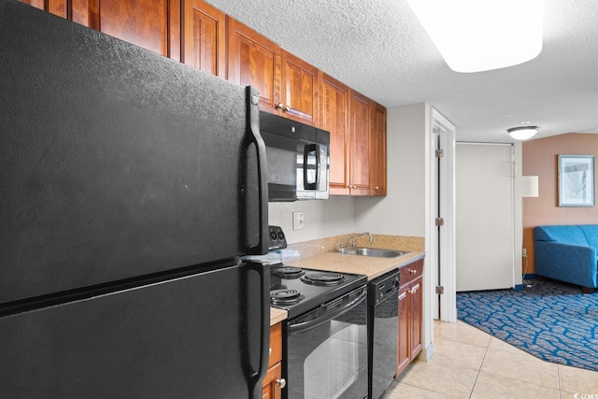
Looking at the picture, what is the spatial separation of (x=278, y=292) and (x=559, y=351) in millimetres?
2934

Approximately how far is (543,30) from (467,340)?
9.06 ft

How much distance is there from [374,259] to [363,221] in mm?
700

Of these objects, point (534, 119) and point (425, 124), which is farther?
point (534, 119)

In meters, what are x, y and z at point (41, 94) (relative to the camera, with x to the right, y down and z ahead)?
(-0.36, -0.15, 0.51)

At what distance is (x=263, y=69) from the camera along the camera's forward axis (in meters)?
1.85

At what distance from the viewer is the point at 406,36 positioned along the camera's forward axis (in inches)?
73.5

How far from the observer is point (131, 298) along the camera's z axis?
24.7 inches

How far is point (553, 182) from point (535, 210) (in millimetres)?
560

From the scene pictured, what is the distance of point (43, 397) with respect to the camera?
1.72 ft

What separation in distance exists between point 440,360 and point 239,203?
2922 mm

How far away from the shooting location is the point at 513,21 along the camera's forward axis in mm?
1265

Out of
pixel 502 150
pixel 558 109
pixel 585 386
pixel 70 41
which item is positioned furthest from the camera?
pixel 502 150

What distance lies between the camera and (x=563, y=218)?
5.94 metres

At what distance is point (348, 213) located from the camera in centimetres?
329

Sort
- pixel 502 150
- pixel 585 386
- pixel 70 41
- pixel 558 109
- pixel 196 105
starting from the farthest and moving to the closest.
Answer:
pixel 502 150 > pixel 558 109 > pixel 585 386 > pixel 196 105 > pixel 70 41

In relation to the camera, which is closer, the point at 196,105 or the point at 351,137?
the point at 196,105

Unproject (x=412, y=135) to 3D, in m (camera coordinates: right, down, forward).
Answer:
(0.99, -0.56, 3.12)

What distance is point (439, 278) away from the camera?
400 centimetres

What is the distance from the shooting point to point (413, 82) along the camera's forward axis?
8.46 feet

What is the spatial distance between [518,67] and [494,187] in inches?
129

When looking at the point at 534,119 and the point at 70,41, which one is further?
the point at 534,119

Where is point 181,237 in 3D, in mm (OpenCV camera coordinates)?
(-232, 76, 712)
